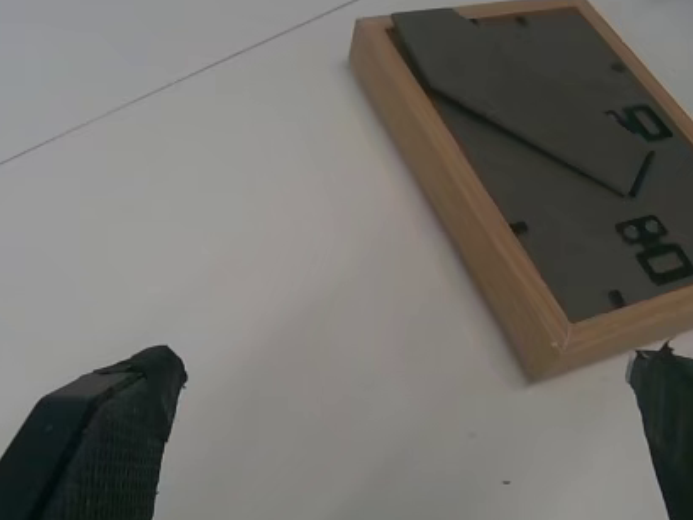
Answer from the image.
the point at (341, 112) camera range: 29.2cm
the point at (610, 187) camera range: 24.0cm
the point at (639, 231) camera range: 23.2cm
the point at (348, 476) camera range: 19.3cm
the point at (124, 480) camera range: 8.0cm
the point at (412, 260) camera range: 24.9cm
